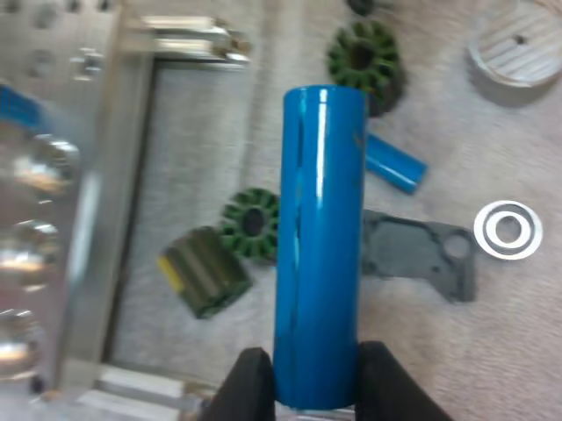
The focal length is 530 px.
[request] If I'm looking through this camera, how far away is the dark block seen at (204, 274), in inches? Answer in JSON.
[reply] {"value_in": 11.3}
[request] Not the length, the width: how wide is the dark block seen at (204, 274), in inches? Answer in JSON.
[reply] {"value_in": 1.4}
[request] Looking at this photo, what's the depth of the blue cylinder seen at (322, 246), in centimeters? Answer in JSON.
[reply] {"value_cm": 8.2}
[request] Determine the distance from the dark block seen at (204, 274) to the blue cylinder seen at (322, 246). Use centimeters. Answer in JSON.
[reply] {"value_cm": 21.3}
